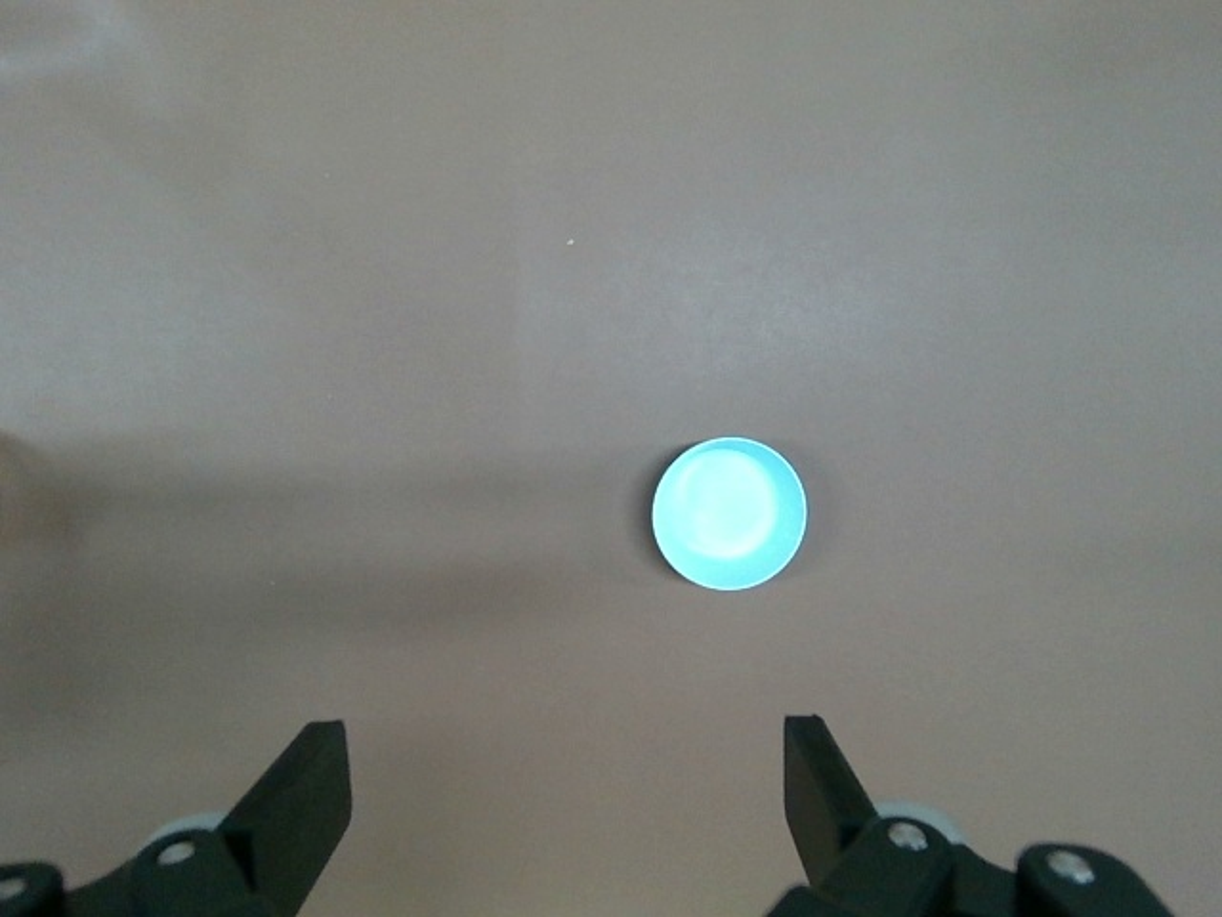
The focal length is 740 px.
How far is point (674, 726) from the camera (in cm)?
63.3
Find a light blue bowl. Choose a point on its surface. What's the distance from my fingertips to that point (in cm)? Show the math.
Where the fingertips would meet: at (567, 730), depth ≈ 16.4 cm
Light blue bowl: at (732, 497), depth ≈ 60.4 cm
Ahead = object depth - fingertip depth = 60.4 - 16.4 = 44.0 cm
Right of the fingertips ≈ 10.6 cm
Down from the fingertips ≈ -3.0 cm
Distance = sqrt(ahead^2 + right^2 + down^2) = sqrt(44.0^2 + 10.6^2 + (-3.0)^2) = 45.4 cm
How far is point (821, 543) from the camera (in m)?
0.62
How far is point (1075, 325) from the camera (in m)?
0.60
